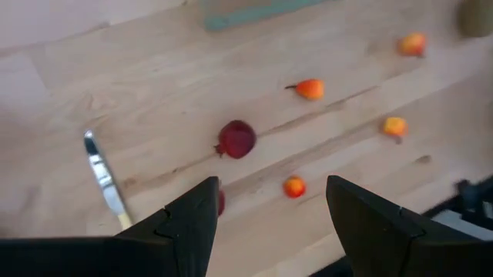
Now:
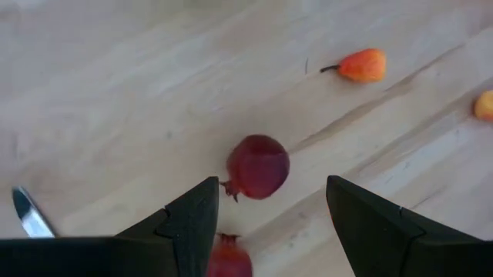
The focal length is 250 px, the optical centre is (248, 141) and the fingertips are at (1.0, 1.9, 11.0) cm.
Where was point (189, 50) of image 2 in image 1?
[205, 63]
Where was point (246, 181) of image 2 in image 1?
[229, 146]
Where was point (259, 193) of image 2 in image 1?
[236, 155]
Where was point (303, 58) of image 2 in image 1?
[277, 78]
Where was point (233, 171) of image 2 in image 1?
[222, 140]
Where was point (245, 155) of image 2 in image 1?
[230, 131]
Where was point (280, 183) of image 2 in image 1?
[249, 150]
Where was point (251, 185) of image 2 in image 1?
[232, 149]
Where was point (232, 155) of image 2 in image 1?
[222, 130]
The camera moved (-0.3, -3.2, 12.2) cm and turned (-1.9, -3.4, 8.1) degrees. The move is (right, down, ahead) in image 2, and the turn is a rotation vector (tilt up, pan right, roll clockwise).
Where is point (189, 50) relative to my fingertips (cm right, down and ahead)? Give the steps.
Same point in image 1: (205, 63)
Lens distortion: small, but the point shifts too little to triangulate reliably
Depth ~ 19.8 cm
Right of the camera = (x - centre x) * depth / focal length = (189 - 248) * 19.8 / 250 = -4.7 cm
Down from the camera = (y - centre y) * depth / focal length = (50 - 141) * 19.8 / 250 = -7.2 cm
Offset = (right, down, depth) - fingertips = (-4.7, -7.2, 19.8) - (1.0, 1.9, 11.0) = (-5.7, -9.1, 8.8) cm
If I closed now, would that point be between the fingertips? no
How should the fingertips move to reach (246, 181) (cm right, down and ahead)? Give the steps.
Same point in image 1: (229, 146)
Lens distortion: small
Without the rotation = (229, 146) rotated by (1.9, 3.4, -8.1) degrees = (244, 139)
Parallax in y = 139 - 181 = -42 px
Pixels from centre = 139 - 141 = -2 px
Depth = (focal length * move down - pixels from centre * move ahead) / parallax = (250 * (-3.2) - (-2) * 12.2) / (-42) = (-800 - (-24.4)) / (-42) = -775.6 / (-42) = 18.5 cm
Right of the camera = (x - centre x) * depth / focal length = (246 - 248) * 18.5 / 250 = -0.1 cm
Down from the camera = (y - centre y) * depth / focal length = (181 - 141) * 18.5 / 250 = 3.0 cm
Offset = (right, down, depth) - fingertips = (-0.1, 3.0, 18.5) - (1.0, 1.9, 11.0) = (-1.1, 1.1, 7.5) cm
If I closed now, would that point be between the fingertips? no
